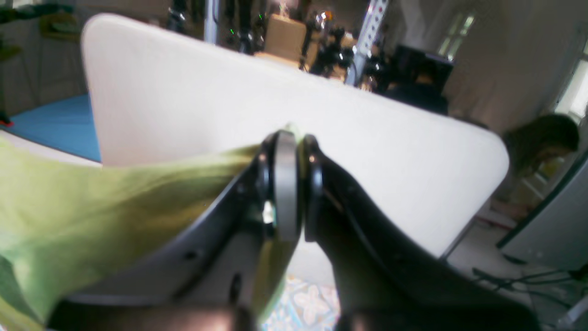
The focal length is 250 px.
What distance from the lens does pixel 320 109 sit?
384mm

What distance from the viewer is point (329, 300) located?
22.77 inches

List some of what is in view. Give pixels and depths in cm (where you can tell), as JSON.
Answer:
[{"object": "t-shirt", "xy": [92, 202]}, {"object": "white panel", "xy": [229, 101], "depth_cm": 40.5}]

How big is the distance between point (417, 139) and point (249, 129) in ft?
0.88

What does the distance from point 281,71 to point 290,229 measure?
30.9 cm

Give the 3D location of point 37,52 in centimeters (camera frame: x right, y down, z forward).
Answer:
(-124.5, -55.5, 120.0)

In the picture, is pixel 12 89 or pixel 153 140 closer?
pixel 153 140

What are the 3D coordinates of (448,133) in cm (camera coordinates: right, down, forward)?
(22.7, -4.8, 36.9)

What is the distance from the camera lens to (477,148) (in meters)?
0.37

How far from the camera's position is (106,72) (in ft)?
1.36

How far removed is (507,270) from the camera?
843 mm

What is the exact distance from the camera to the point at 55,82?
1.30 meters

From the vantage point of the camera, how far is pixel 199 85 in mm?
399

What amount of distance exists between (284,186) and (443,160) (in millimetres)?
383

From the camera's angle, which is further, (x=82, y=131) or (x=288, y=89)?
(x=82, y=131)

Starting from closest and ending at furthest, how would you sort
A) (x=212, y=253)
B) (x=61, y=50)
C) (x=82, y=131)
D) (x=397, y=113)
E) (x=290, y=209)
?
(x=212, y=253), (x=290, y=209), (x=397, y=113), (x=82, y=131), (x=61, y=50)

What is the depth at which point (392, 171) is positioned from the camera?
1.391 feet

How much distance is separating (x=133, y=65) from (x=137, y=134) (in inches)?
5.22
